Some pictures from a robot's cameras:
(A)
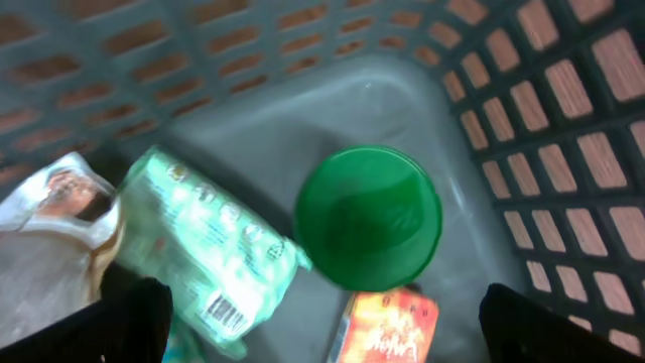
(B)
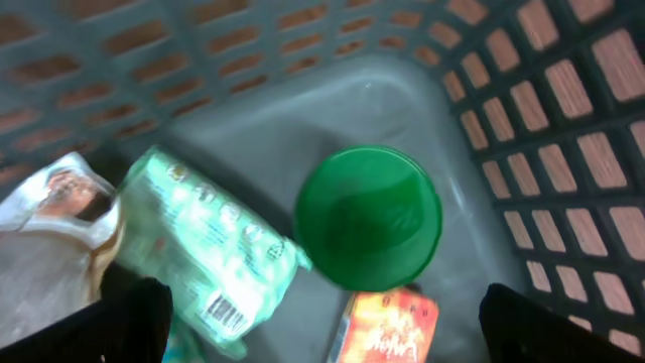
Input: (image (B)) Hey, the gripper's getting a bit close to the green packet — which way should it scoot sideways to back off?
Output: Right.
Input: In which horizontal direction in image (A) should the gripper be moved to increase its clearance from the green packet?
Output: Right.
